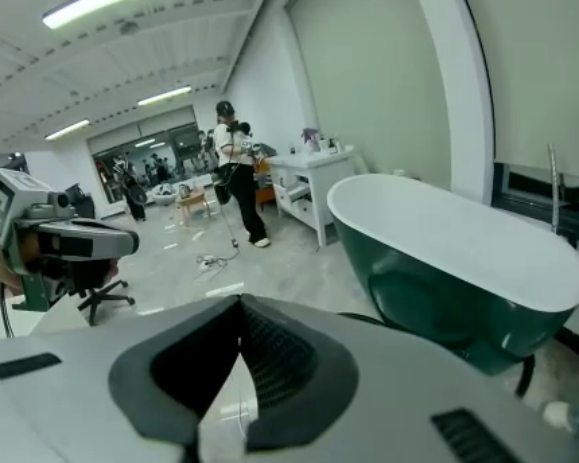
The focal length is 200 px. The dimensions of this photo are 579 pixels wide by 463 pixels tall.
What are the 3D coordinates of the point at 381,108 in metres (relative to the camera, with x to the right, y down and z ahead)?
(0.769, -0.926, 1.414)

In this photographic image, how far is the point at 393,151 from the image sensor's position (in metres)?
1.512

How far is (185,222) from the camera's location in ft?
9.964

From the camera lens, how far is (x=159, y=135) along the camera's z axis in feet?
10.980

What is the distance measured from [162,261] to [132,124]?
329.4 centimetres

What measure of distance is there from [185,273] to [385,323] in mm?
1660

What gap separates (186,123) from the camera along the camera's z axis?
3489 millimetres

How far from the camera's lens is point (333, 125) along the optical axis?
6.536 ft

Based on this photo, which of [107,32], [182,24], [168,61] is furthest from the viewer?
[168,61]

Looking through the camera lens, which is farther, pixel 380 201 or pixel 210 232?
pixel 210 232

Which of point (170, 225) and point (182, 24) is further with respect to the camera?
point (170, 225)

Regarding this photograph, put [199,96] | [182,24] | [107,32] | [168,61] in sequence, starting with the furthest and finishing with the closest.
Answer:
1. [199,96]
2. [168,61]
3. [182,24]
4. [107,32]

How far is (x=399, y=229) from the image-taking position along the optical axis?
123.5cm

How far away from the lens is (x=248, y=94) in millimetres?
3170

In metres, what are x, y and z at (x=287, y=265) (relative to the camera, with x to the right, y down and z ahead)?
(-0.014, 0.285, 1.723)

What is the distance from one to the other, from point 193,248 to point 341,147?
1918 mm

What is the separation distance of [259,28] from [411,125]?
238.1cm

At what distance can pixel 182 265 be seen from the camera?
191.3 cm

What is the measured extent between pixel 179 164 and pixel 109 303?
10.695ft

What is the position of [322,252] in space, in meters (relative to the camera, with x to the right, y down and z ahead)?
(0.285, 0.181, 1.814)

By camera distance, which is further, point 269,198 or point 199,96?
point 199,96

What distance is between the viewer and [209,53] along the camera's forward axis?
2.585m

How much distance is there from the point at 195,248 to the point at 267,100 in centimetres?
236.0
